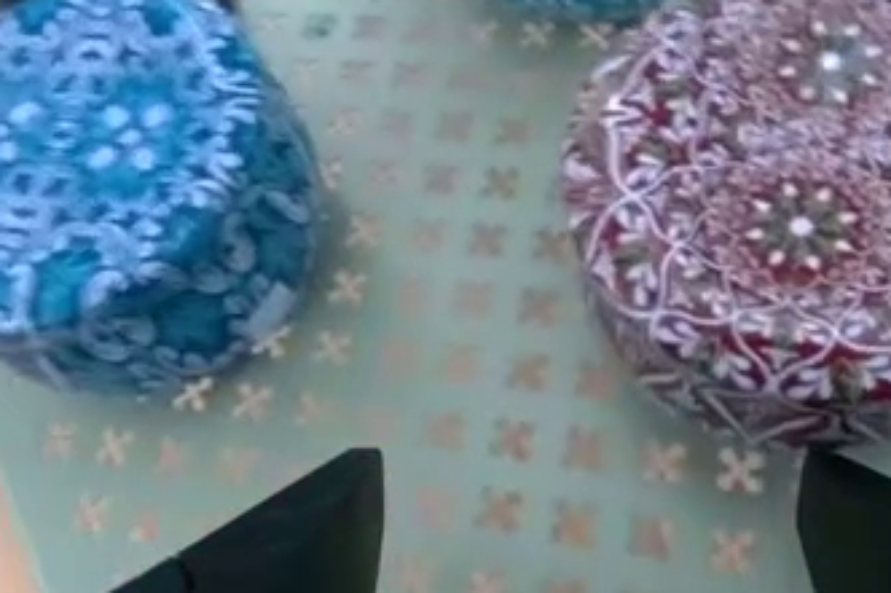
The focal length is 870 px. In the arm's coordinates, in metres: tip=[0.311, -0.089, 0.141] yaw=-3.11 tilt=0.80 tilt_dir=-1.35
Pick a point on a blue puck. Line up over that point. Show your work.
Blue puck: pixel (92, 183)
Where the gripper would land: (612, 507)
Offset right in the picture ≈ -0.066 m
Offset up in the picture ≈ 0.039 m
Picture right, in the arm's axes = (cos(yaw), sin(yaw)) = (cos(-3.11), sin(-3.11)) = (-1.000, -0.032)
Picture up, in the arm's axes = (-sin(yaw), cos(yaw)) = (0.032, -1.000)
Move = offset right × picture right + offset up × picture up = -0.066 × (-1.000, -0.032) + 0.039 × (0.032, -1.000) = (0.067, -0.037) m
Goal = tip + move = (0.311, -0.089) + (0.067, -0.037) = (0.378, -0.126) m
Distance to move = √(0.067² + (-0.037)²) = 0.077 m
Lined up before the move (within 0.02 m)? 0.077 ≥ 0.02, so no
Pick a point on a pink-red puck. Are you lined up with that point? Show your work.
Pink-red puck: pixel (822, 202)
Where the gripper would land: (612, 507)
Offset right in the picture ≈ 0.027 m
Offset up in the picture ≈ 0.025 m
Picture right, in the arm's axes = (cos(yaw), sin(yaw)) = (cos(-3.11), sin(-3.11)) = (-1.000, -0.032)
Picture up, in the arm's axes = (-sin(yaw), cos(yaw)) = (0.032, -1.000)
Move = offset right × picture right + offset up × picture up = 0.027 × (-1.000, -0.032) + 0.025 × (0.032, -1.000) = (-0.026, -0.026) m
Goal = tip + move = (0.311, -0.089) + (-0.026, -0.026) = (0.285, -0.115) m
Distance to move = √((-0.026)² + (-0.026)²) = 0.037 m
Lined up (within 0.02 m)? 0.037 ≥ 0.02, so no
